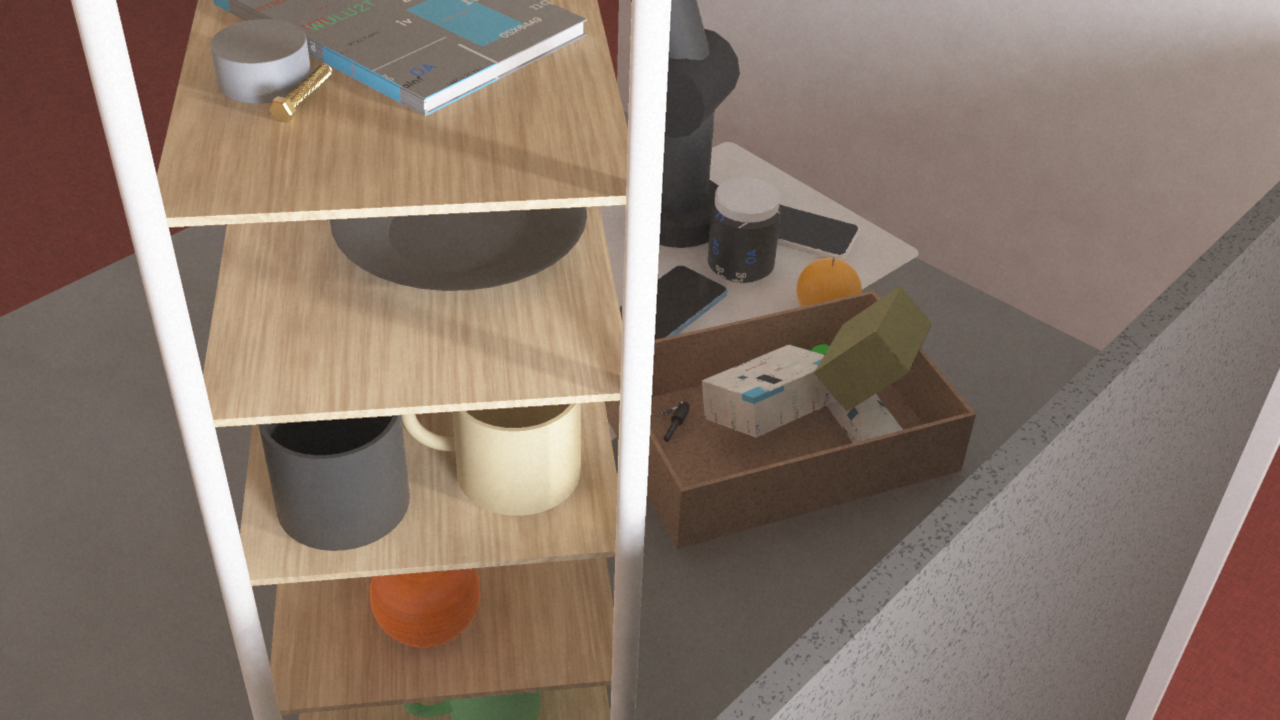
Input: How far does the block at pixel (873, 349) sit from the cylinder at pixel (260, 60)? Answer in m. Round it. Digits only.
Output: 0.7
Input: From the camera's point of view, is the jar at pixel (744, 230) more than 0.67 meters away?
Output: Yes
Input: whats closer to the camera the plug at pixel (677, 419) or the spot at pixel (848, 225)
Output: plug at pixel (677, 419)
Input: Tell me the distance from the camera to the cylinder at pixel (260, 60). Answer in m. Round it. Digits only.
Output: 0.8
